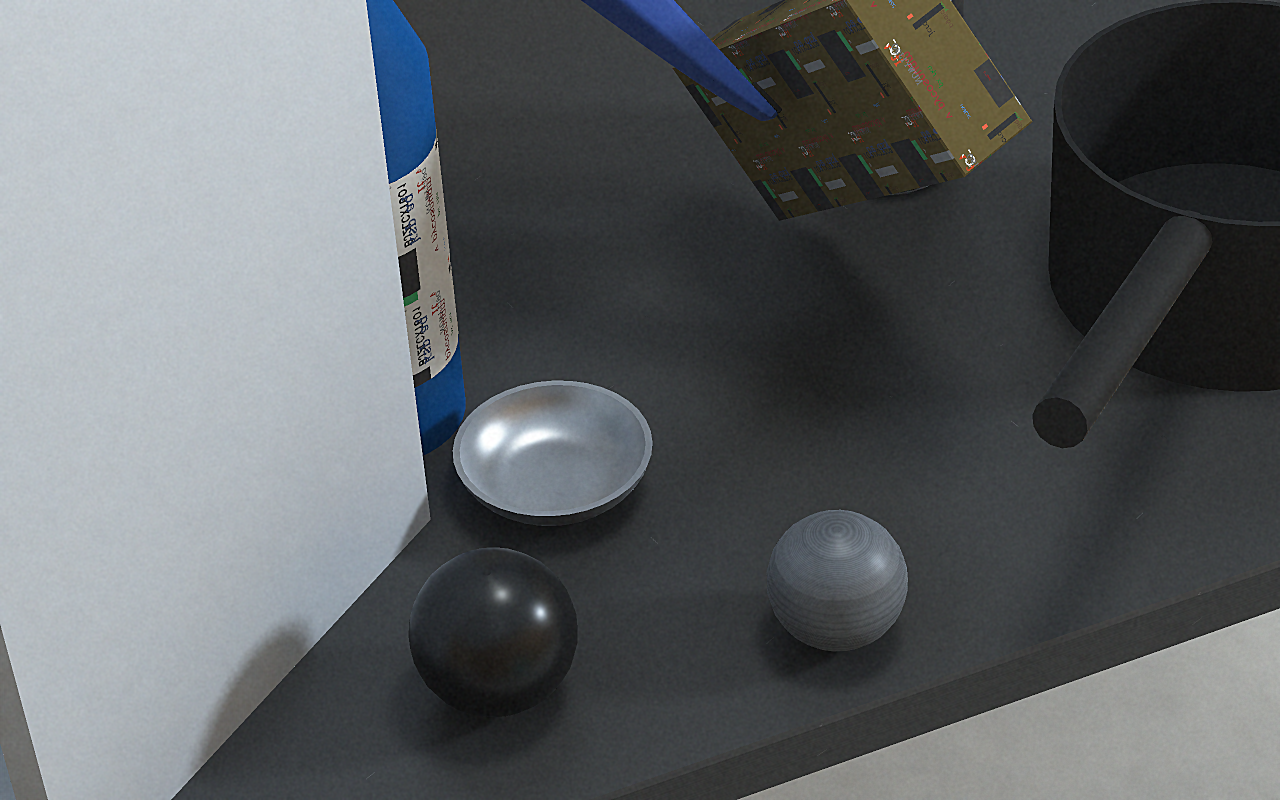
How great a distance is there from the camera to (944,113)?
1138 mm

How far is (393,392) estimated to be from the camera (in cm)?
116.9

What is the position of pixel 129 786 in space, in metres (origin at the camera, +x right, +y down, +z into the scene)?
(-0.194, 0.147, 1.091)

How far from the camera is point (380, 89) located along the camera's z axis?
113.8 cm

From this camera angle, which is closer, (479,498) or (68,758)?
(68,758)

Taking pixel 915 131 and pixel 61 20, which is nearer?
pixel 61 20

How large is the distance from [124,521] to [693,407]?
32.8 cm

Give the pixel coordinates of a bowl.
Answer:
[552, 452]

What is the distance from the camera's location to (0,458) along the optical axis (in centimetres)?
95.4

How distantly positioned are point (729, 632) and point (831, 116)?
22.0cm

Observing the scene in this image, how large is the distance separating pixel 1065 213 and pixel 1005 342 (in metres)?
0.066

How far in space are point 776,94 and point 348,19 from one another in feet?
0.812

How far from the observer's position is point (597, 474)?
1244mm

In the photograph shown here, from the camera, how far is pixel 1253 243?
47.81 inches

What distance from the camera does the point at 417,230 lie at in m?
1.188

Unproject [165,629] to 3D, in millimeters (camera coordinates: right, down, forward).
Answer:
(-178, 86, 1077)

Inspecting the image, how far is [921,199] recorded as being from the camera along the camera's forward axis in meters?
1.385

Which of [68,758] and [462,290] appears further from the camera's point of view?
[462,290]
